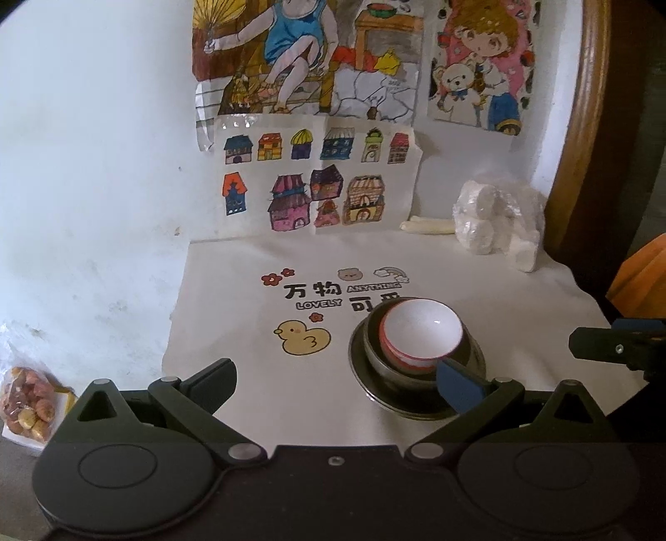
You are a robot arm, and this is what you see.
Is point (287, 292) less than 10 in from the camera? no
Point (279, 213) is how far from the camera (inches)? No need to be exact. approx. 22 in
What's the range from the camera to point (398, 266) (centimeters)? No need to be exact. approx. 54 cm
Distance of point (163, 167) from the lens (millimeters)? approx. 450 mm
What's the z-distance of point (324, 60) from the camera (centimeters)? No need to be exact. approx. 41 cm
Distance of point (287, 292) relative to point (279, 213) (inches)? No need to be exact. approx. 7 in
